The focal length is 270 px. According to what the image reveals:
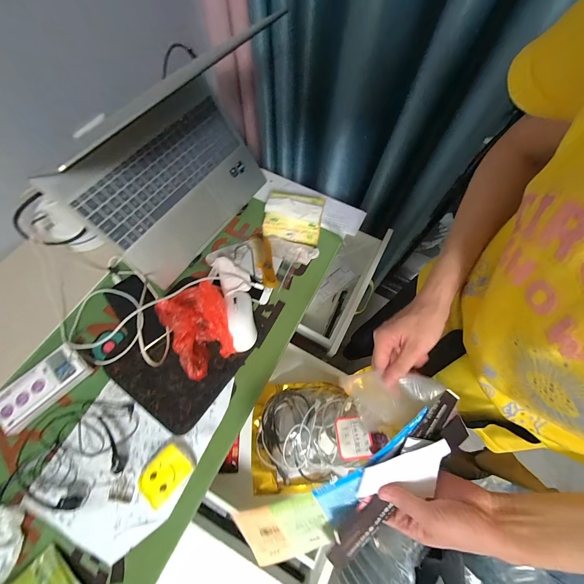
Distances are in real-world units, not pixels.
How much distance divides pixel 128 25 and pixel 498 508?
3.311 feet

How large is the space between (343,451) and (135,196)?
1.867ft

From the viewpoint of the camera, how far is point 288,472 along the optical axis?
0.491 meters

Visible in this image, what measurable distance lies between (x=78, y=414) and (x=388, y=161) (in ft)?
2.608

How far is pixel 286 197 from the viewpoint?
1.846 feet

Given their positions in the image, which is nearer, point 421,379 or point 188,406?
point 421,379

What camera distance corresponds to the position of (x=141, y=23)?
1.824 ft

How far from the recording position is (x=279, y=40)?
519 mm

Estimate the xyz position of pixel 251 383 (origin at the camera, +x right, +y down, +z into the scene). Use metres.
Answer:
(-0.073, 0.165, 0.479)

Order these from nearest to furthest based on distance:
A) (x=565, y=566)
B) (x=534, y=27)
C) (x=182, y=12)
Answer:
(x=565, y=566)
(x=534, y=27)
(x=182, y=12)

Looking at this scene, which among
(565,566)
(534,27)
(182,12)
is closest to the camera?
(565,566)

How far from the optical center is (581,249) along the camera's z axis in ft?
0.559

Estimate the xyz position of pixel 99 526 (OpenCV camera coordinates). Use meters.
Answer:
(-0.283, 0.344, 0.390)

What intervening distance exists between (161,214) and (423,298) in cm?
48.3

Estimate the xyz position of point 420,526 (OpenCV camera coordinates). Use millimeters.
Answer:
(132, 241, 272)

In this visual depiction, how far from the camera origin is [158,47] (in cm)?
63.9

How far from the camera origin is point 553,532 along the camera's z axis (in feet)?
0.806

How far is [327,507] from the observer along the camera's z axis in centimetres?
27.8

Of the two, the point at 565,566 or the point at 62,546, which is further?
the point at 62,546

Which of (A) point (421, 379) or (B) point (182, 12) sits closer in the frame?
(A) point (421, 379)

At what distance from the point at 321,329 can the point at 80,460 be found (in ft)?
1.647

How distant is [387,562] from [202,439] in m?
0.328

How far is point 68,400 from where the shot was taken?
0.453m
